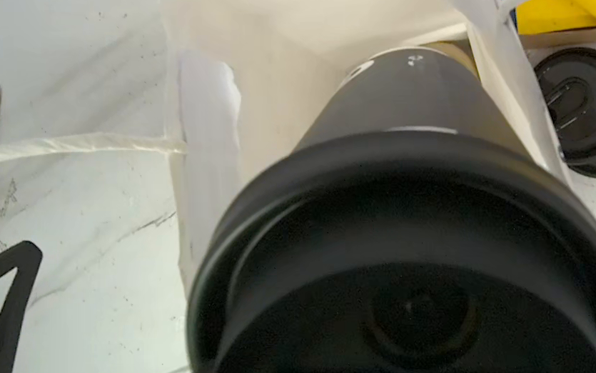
<question>What's the range from the camera to pixel <594, 131>?</question>
<answer>Approx. 0.320 m</answer>
<question>Tell me how far into the scene pixel <213, 17> sits, measured from the camera.</question>
<answer>Approx. 0.221 m</answer>
<question>Estimate the distance between the camera and pixel <225, 371>.</question>
<answer>Approx. 0.079 m</answer>
<question>For this image, determine the depth of pixel <202, 345>.</question>
<answer>Approx. 0.090 m</answer>
<question>For pixel <320, 12> and pixel <94, 61>, whose distance to the camera is larger?</question>
<answer>Pixel <94, 61></answer>
<question>How far away does pixel <22, 3> sit from the point where this was shot?</question>
<answer>Approx. 0.635 m</answer>
<question>What's the as-the-crow-flies distance from pixel <22, 3> to pixel <225, 371>?</question>
<answer>Approx. 0.679 m</answer>
<question>how far is pixel <594, 131> from pixel <202, 345> in real life</question>
<answer>Approx. 0.334 m</answer>
